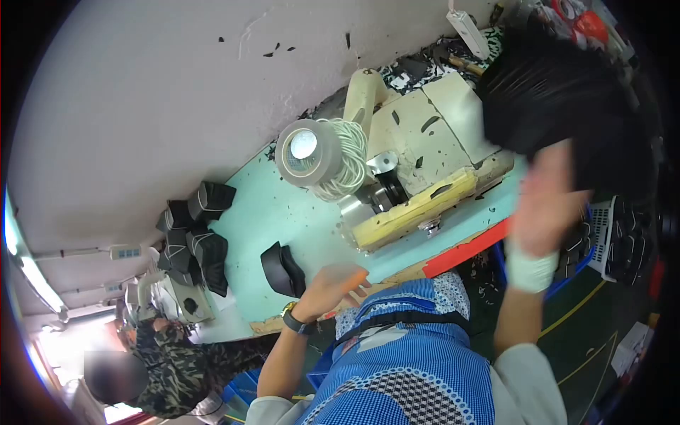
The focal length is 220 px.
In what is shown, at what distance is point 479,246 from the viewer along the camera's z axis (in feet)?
1.414

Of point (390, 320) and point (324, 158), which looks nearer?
point (324, 158)

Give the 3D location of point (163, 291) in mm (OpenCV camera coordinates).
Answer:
(-828, 371, 710)

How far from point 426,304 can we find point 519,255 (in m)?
0.229

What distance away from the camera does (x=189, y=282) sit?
673mm

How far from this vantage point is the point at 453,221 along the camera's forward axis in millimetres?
461

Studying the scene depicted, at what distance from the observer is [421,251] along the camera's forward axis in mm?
487

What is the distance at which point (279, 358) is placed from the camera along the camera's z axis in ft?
0.997

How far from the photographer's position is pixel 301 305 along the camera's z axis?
32.5 centimetres

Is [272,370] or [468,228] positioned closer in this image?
[272,370]

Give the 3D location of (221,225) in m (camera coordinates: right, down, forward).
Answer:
(-0.441, 0.050, 0.717)

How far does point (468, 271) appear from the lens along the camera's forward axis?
1.112 metres

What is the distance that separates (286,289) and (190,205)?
44.0cm

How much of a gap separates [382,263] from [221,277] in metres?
0.553

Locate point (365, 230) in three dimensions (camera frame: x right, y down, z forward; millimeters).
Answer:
(44, 32, 385)

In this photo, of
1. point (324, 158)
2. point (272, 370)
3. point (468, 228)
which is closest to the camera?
point (324, 158)

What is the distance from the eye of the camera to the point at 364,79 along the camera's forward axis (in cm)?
26.9

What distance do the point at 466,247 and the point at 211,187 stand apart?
2.392 feet

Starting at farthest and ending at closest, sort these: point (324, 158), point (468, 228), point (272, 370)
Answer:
point (468, 228) → point (272, 370) → point (324, 158)

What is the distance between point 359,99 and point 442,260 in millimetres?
396

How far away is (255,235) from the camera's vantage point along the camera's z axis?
0.655 meters

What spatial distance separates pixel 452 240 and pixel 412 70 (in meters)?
0.454
